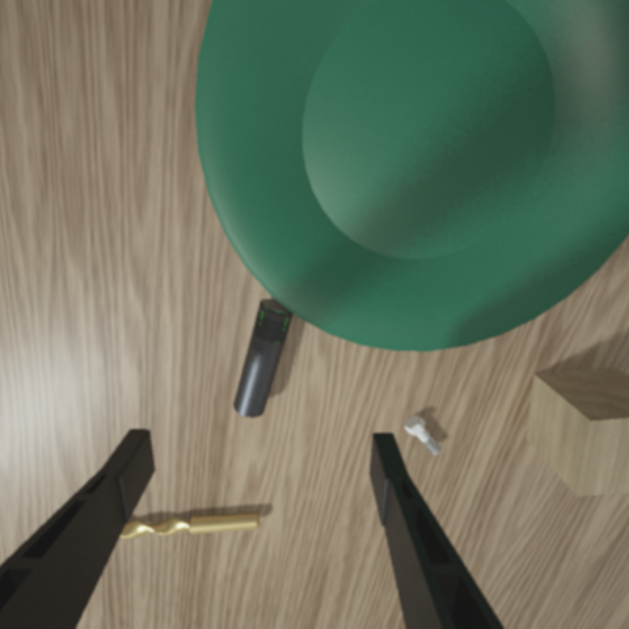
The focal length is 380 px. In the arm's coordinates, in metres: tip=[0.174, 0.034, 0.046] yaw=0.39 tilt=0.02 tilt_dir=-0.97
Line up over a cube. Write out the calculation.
Cube: at (606, 431)
Spot straight below the gripper: (271, 389)
Gap right in the image ≈ 0.124 m
Gap up in the image ≈ 0.000 m
Image right, in the arm's axes = (cos(yaw), sin(yaw)) = (cos(0.39), sin(0.39)) = (0.925, 0.380)
Image up, in the arm's axes = (-sin(yaw), cos(yaw)) = (-0.380, 0.925)
Move = gap right × image right + gap up × image up = 0.124 × (0.925, 0.380) + 0.000 × (-0.380, 0.925) = (0.115, 0.047) m
Target = tip + move = (0.174, 0.034) + (0.115, 0.047) = (0.289, 0.081) m
Length of the move = √(0.115² + 0.047²) = 0.124 m
Lined up already (within 0.02 m)? 0.124 ≥ 0.02, so no
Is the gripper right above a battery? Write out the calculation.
Battery: at (262, 358)
Spot straight below the gripper: (271, 389)
Gap right in the image ≈ -0.003 m
Gap up in the image ≈ 0.017 m
Image right, in the arm's axes = (cos(yaw), sin(yaw)) = (cos(0.39), sin(0.39)) = (0.925, 0.380)
Image up, in the arm's axes = (-sin(yaw), cos(yaw)) = (-0.380, 0.925)
Move = gap right × image right + gap up × image up = -0.003 × (0.925, 0.380) + 0.017 × (-0.380, 0.925) = (-0.009, 0.015) m
Target = tip + move = (0.174, 0.034) + (-0.009, 0.015) = (0.165, 0.049) m
Length of the move = √((-0.009)² + 0.015²) = 0.017 m
Lined up (within 0.02 m)? 0.017 < 0.02, so yes
